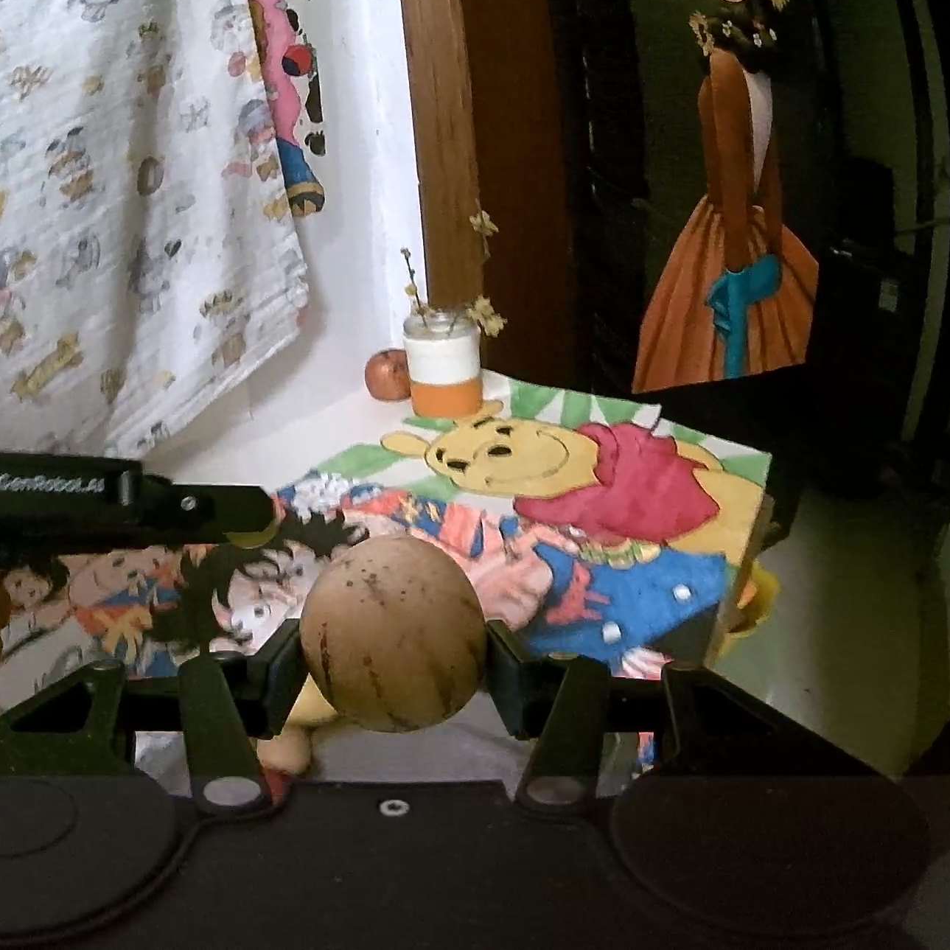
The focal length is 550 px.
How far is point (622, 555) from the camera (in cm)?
33.3
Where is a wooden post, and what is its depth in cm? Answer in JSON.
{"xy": [448, 154], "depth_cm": 51.7}
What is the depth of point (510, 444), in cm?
52.9
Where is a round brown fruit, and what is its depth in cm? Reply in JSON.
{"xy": [394, 635], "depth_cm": 11.5}
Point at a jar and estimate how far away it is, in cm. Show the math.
Location: (442, 364)
Edges: (441, 311), (445, 417)
Apparent span = sqrt((445 - 441)**2 + (417 - 311)**2) = 106 px
Physical span ~ 11.6 cm
Depth = focal length * physical span / apparent span = 550 * 11.6 / 106 = 60.2 cm
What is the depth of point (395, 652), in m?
0.114
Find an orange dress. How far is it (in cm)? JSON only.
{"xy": [735, 272], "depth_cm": 78.6}
